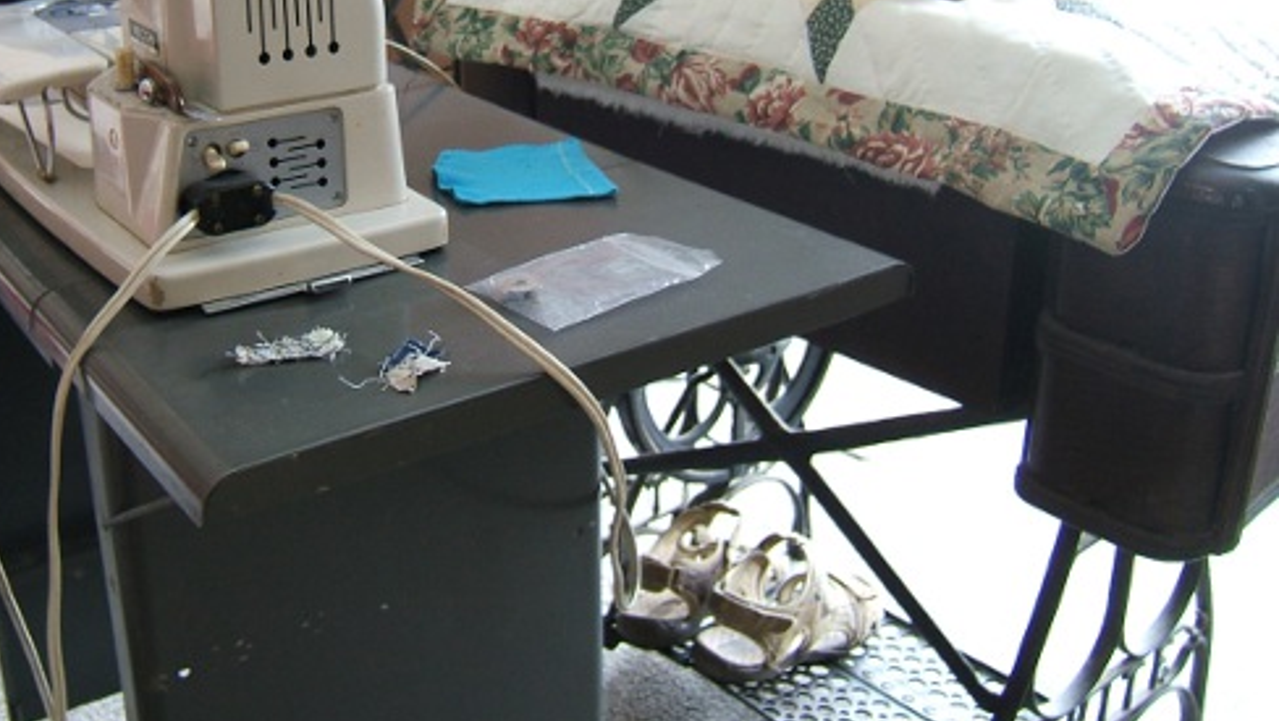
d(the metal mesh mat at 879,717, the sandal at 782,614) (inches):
6.0
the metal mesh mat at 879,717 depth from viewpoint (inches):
100.7
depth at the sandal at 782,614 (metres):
2.583
